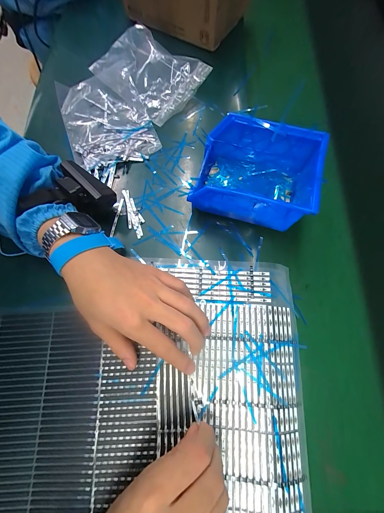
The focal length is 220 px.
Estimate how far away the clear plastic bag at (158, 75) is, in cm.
37.2
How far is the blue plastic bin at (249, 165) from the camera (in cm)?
27.8
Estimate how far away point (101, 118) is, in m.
0.34
